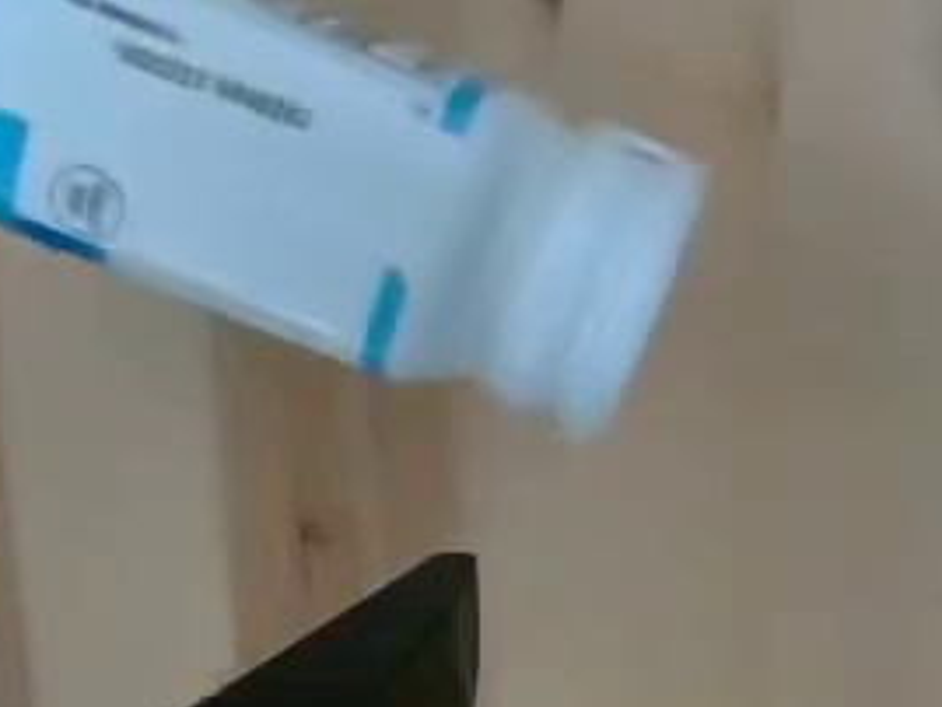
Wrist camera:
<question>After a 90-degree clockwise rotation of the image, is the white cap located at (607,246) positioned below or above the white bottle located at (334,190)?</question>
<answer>below</answer>
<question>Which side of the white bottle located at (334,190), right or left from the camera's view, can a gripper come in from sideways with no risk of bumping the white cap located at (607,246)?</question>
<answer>left</answer>
